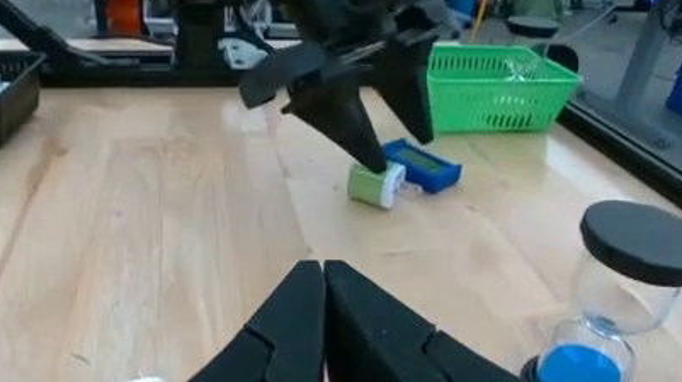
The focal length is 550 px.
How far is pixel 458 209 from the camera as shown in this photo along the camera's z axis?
0.427 m

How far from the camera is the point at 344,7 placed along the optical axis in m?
0.361

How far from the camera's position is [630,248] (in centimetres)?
22.4

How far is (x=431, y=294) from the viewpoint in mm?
339

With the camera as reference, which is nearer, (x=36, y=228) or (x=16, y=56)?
(x=36, y=228)

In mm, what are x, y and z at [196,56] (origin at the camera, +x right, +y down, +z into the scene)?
(-158, -146, 585)

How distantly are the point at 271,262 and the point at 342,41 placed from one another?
0.498ft

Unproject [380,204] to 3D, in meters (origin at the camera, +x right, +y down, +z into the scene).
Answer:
(0.027, 0.010, 0.410)

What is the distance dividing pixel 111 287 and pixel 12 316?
0.178 feet

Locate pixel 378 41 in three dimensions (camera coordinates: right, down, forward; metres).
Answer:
(0.024, -0.103, 0.386)

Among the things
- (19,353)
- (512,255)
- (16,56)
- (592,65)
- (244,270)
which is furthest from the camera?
(592,65)

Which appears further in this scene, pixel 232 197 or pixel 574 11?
pixel 574 11

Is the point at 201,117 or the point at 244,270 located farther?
the point at 201,117

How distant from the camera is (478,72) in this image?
60.5 cm

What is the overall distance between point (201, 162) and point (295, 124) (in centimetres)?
11.8

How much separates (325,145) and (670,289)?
0.314 metres

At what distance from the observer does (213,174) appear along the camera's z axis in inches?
17.13

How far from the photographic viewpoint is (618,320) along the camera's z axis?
246 millimetres

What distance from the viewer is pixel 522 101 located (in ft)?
1.785

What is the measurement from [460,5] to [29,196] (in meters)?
3.485

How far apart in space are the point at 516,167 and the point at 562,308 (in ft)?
0.592

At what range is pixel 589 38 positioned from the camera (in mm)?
3971

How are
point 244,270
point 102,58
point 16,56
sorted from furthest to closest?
1. point 102,58
2. point 16,56
3. point 244,270
